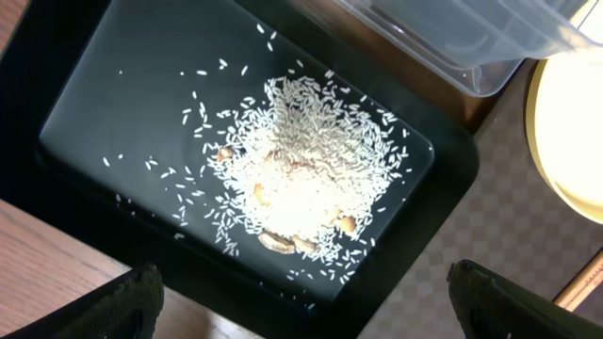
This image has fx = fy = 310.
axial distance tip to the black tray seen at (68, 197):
10.6 cm
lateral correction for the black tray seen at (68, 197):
left
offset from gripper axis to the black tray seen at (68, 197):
16.0 cm to the left; 3.5 cm down
